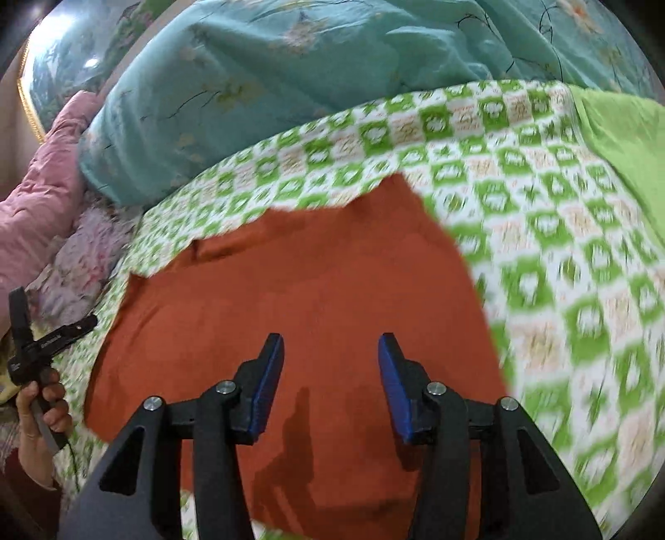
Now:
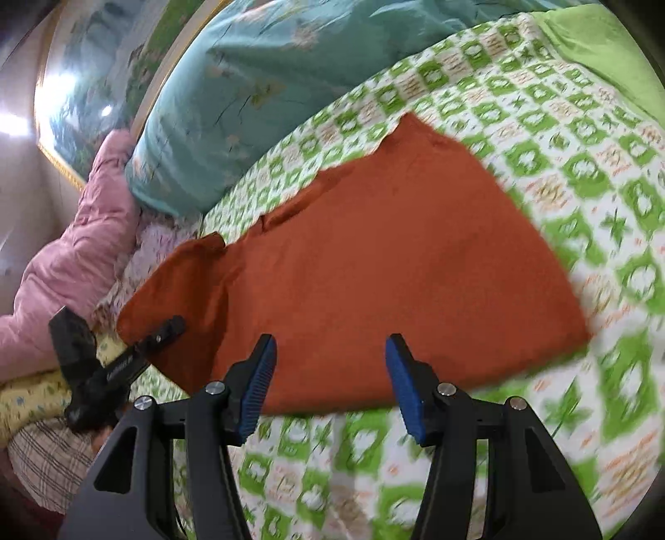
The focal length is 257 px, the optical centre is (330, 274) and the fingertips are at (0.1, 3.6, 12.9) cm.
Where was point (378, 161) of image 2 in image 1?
[342, 225]
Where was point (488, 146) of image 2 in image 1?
[485, 248]
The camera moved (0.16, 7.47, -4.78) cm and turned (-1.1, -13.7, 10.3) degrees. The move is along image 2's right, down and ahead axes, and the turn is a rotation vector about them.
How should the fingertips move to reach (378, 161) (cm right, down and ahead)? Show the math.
In image 1: (342, 225)
Lens distortion: too large to triangulate
Estimated depth ≈ 27.3 cm
Right of the camera ≈ 5.5 cm
Down from the camera ≈ -13.1 cm
Offset = (right, down, depth) - fingertips = (5.5, -13.1, 27.3) - (0.1, 3.6, 12.9) = (5.4, -16.7, 14.4) cm
Would closing now pinch that exact spot? no
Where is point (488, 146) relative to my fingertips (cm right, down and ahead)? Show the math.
In image 1: (485, 248)
Lens distortion: too large to triangulate
Estimated depth ≈ 18.9 cm
Right of the camera ≈ 15.2 cm
Down from the camera ≈ -12.3 cm
Offset = (right, down, depth) - fingertips = (15.2, -12.3, 18.9) - (0.1, 3.6, 12.9) = (15.1, -15.9, 6.0) cm
Would closing now pinch that exact spot? no
